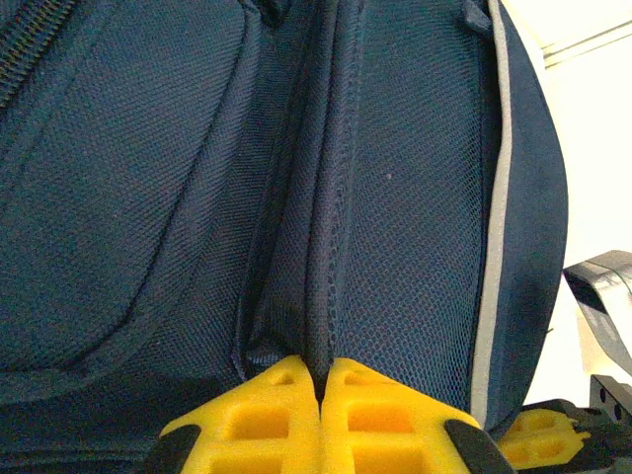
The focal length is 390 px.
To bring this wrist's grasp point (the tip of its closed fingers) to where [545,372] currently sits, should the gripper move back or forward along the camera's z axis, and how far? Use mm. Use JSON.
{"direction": "forward", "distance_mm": 366}

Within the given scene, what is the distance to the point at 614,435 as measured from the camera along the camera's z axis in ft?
0.48

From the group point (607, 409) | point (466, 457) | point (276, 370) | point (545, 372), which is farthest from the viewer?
point (545, 372)

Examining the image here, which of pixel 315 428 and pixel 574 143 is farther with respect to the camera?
pixel 574 143

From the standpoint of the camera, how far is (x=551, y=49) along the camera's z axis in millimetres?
656

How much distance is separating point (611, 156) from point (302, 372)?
73.6 cm

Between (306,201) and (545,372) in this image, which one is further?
(545,372)

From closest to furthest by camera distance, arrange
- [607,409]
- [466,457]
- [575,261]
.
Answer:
[466,457] → [607,409] → [575,261]

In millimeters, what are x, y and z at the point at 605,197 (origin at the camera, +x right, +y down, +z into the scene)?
(468, -62, 621)

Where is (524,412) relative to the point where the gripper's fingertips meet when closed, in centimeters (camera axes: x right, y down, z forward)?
(9.2, 4.4, 7.9)

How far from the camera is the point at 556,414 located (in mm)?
166

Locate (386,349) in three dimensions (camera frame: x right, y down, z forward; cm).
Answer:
(2.1, 3.4, 11.6)

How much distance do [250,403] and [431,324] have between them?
2.84 inches

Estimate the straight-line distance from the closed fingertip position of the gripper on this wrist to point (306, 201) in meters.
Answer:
0.04

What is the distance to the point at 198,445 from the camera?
5.8 centimetres

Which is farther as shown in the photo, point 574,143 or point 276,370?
point 574,143

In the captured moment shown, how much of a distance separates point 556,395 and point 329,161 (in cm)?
52.7

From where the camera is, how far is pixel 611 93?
24.54 inches

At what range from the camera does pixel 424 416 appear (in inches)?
2.57

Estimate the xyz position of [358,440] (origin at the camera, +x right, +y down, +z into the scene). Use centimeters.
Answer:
(0.6, 3.1, 5.9)

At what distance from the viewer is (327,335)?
89 mm

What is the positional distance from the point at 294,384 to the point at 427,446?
0.096 ft

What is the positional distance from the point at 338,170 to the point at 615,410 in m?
0.17

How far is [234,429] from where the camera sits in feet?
0.22

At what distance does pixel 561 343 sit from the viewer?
20.41 inches

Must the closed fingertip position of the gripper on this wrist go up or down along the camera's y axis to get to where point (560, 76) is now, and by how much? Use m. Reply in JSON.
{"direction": "up", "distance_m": 0.316}

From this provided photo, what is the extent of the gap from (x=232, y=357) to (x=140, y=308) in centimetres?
3.2
